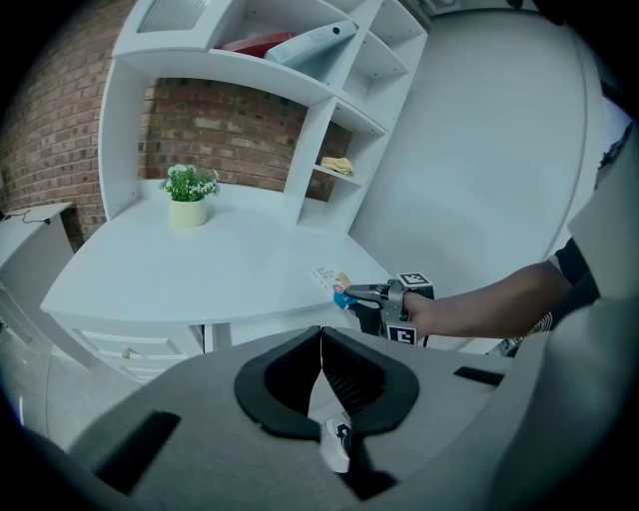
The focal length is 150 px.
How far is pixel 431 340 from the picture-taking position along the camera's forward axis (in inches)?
24.99

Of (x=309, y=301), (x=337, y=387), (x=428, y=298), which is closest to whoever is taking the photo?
(x=337, y=387)

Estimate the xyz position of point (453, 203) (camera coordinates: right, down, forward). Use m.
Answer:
(0.653, -0.242, 0.570)

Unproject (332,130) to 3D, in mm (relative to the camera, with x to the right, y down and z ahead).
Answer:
(74, -672, 690)

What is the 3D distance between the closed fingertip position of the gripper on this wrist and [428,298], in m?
0.25

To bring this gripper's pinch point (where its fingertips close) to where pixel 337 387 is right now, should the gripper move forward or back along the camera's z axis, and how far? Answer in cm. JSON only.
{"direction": "back", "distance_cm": 3.3}

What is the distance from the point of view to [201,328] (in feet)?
0.79

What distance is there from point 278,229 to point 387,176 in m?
0.81

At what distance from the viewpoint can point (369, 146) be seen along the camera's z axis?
58.7 cm

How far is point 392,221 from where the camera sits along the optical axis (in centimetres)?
88.1

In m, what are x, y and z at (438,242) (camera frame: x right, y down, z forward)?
(0.604, -0.054, 0.647)

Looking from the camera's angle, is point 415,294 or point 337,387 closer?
point 337,387

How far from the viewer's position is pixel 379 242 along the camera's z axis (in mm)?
966

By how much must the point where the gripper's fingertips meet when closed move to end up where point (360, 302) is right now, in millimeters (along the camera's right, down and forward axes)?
(93, 69, 240)

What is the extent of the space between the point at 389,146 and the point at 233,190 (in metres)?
1.01

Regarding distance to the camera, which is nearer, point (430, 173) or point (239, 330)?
point (239, 330)

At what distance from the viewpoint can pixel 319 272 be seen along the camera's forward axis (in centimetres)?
41.5

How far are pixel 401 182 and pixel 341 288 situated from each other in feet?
2.70

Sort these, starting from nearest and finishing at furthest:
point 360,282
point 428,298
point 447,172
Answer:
point 428,298 → point 360,282 → point 447,172

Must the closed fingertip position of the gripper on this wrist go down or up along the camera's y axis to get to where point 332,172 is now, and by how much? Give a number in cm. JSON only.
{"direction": "up", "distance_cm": 36.1}

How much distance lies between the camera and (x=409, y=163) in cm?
75.1

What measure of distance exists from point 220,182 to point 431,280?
118.3 centimetres

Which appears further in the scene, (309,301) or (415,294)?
(309,301)

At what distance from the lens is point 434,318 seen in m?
0.21

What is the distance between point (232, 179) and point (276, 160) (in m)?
0.24

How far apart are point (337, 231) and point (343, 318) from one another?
16.92 inches

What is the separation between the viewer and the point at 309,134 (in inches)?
19.65
